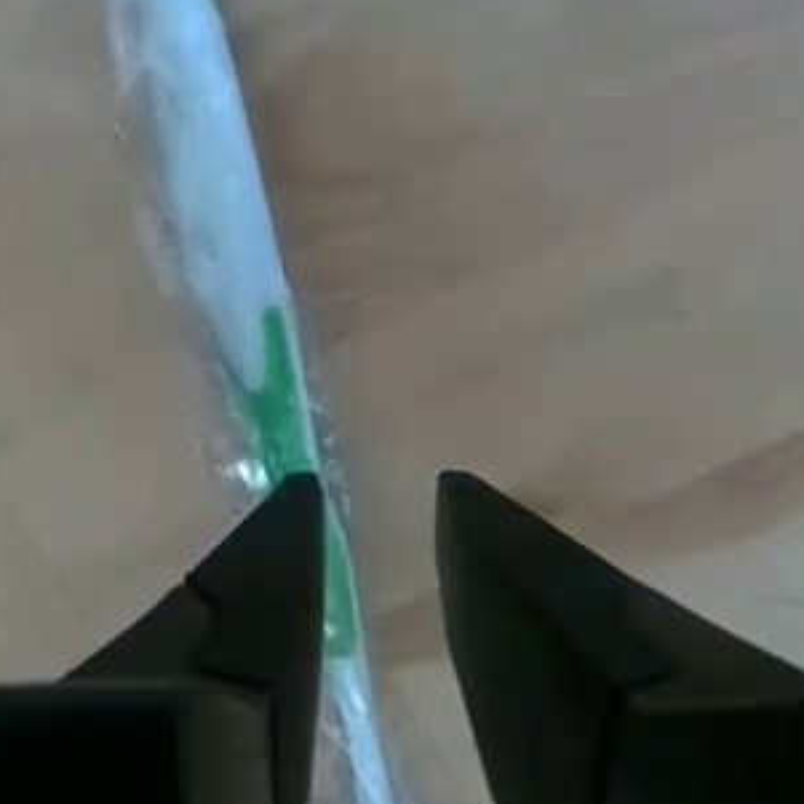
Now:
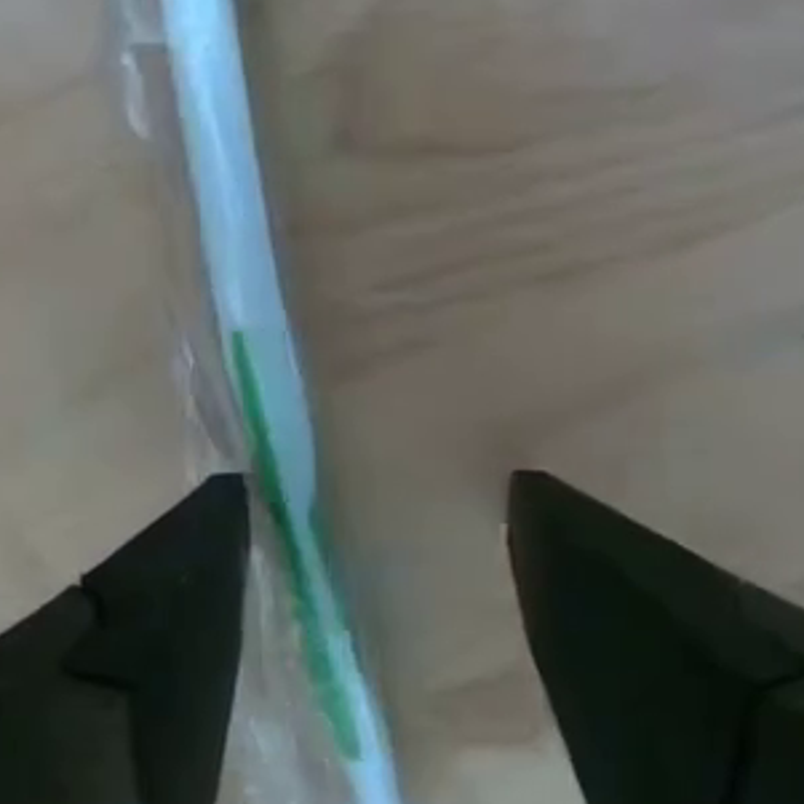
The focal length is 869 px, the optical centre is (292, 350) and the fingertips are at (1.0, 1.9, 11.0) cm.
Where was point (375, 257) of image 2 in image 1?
[309, 266]
